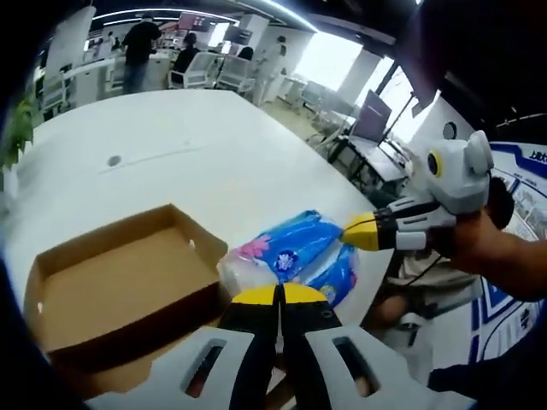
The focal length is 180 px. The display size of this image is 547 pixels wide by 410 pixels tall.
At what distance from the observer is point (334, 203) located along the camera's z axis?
51.5 cm

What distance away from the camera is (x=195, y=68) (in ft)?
5.555

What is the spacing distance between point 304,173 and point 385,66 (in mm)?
4614

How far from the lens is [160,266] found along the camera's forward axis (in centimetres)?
17.4

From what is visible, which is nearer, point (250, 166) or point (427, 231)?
point (427, 231)

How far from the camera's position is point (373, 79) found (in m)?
3.163

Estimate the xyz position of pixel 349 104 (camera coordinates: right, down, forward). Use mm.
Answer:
(1651, -2376, 3642)

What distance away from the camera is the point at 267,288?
0.101 m

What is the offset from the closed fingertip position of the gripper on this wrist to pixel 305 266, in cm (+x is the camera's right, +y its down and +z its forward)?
(2.1, -0.4, 0.5)

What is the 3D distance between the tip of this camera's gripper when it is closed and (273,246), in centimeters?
2.0

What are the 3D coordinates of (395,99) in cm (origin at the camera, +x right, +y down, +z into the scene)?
(258.9, -234.6, 295.0)

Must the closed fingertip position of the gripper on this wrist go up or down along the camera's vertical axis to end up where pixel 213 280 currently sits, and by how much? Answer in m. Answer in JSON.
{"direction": "down", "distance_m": 0.030}

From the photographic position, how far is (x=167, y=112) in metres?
0.515

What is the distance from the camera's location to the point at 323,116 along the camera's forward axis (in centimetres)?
225.7

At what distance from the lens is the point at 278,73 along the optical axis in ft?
9.422

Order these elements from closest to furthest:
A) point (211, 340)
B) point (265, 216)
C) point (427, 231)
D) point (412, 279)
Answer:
point (211, 340) < point (427, 231) < point (265, 216) < point (412, 279)

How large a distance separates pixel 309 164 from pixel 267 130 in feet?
0.762

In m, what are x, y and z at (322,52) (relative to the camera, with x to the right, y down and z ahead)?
(1.105, -3.950, 3.389)

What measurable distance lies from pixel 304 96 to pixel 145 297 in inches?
187.65

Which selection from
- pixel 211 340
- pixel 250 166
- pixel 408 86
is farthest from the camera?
pixel 408 86

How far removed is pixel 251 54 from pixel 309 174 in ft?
9.453

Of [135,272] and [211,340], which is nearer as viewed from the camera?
[211,340]

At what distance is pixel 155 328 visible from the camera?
0.130 metres

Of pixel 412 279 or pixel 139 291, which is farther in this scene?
pixel 412 279

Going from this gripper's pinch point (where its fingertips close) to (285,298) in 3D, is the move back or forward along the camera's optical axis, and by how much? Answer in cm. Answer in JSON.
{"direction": "back", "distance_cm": 3.3}

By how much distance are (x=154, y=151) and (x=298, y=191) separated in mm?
403

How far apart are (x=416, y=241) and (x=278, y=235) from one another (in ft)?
0.420
